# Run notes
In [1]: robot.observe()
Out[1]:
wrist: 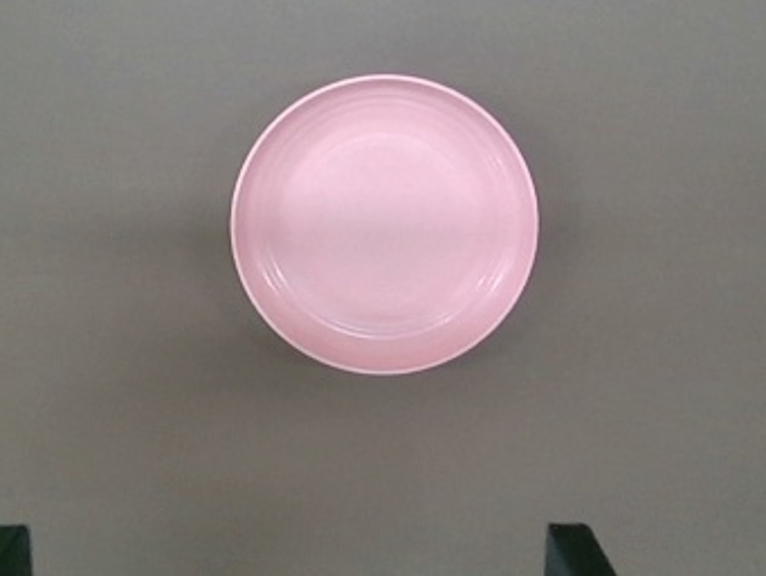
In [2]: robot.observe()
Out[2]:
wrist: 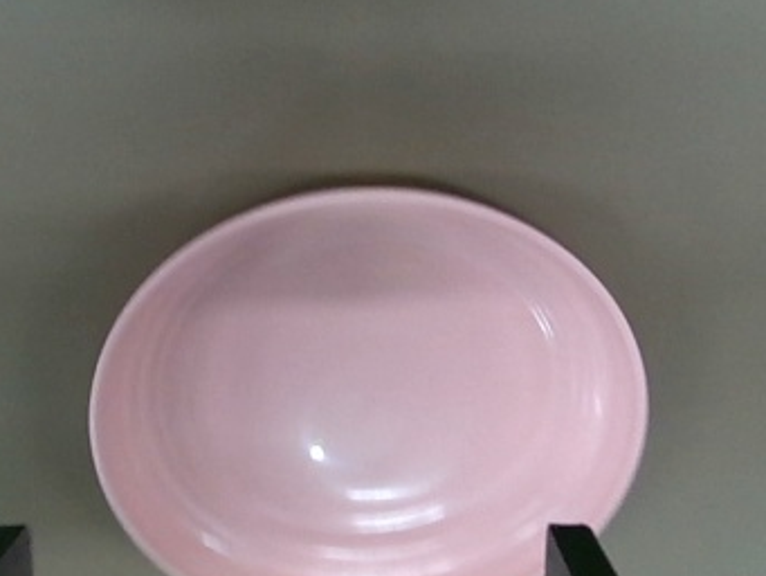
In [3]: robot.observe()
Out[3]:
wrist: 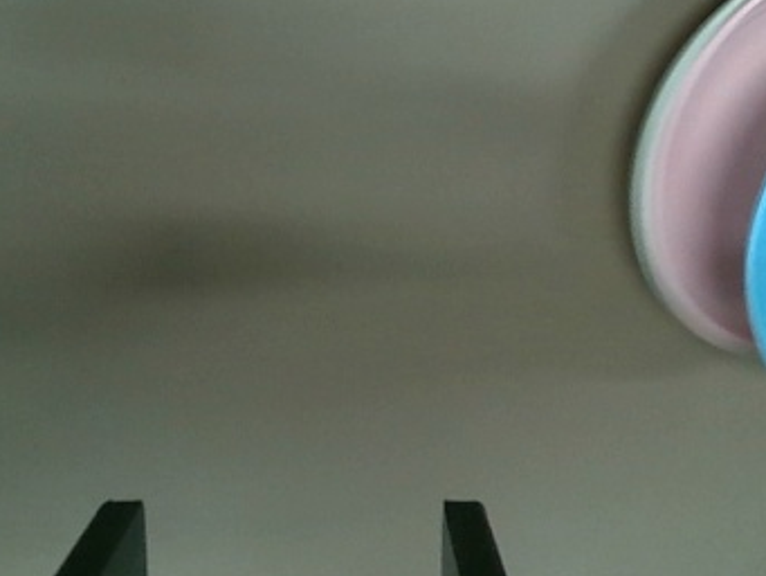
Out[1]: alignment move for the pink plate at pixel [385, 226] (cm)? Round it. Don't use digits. right by four centimetres, up by two centimetres
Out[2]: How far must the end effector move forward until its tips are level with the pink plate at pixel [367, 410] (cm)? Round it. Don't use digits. seventeen centimetres
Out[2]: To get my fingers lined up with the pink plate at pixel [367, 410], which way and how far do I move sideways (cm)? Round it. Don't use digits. right by two centimetres
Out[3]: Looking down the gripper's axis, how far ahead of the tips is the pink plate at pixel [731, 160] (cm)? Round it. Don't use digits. twenty-six centimetres
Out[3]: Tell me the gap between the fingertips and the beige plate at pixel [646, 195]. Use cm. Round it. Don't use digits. twenty-nine centimetres
